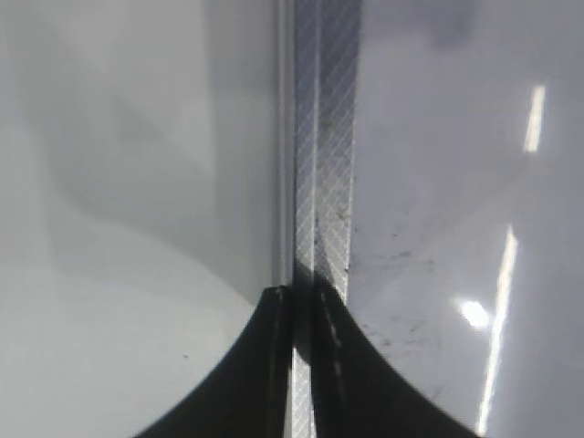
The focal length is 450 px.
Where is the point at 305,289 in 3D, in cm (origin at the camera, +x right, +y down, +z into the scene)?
(0.3, 2.2, 11.6)

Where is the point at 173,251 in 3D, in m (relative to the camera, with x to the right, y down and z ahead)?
(-0.030, 0.012, 0.116)

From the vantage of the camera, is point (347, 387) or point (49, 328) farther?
point (49, 328)

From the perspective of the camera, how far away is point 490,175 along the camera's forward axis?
4.74 inches

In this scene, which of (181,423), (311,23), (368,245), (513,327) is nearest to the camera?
(181,423)

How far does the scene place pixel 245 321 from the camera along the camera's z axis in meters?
0.129

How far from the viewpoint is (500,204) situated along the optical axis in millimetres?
124

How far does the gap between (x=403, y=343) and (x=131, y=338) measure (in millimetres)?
77

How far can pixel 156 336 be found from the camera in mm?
123

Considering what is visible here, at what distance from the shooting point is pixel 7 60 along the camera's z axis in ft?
0.301

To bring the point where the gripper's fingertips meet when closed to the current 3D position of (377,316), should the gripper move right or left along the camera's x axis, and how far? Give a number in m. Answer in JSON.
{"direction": "right", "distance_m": 0.022}

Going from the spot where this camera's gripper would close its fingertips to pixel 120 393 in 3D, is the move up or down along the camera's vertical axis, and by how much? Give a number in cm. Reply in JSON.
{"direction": "down", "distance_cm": 2.1}

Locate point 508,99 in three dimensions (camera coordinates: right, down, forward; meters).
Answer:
(0.055, -0.026, 0.114)

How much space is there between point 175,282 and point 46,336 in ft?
0.113

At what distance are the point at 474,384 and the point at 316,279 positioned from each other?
0.071 metres

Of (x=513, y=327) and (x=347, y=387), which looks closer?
(x=347, y=387)

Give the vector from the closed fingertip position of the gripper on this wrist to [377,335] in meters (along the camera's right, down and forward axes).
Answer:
(0.023, 0.006, 0.010)

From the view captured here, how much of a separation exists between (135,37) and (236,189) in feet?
0.135

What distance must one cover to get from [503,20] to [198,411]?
0.105 meters

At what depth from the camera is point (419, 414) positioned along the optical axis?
0.066m

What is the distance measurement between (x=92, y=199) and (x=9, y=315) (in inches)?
1.42

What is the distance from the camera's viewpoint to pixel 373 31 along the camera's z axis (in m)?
0.103

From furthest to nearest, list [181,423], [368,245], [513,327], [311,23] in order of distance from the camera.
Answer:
[513,327], [368,245], [311,23], [181,423]

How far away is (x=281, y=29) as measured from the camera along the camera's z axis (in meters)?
0.101

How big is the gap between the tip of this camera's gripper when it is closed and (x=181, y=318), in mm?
33

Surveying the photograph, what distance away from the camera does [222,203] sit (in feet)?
0.376

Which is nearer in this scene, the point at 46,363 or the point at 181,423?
the point at 181,423
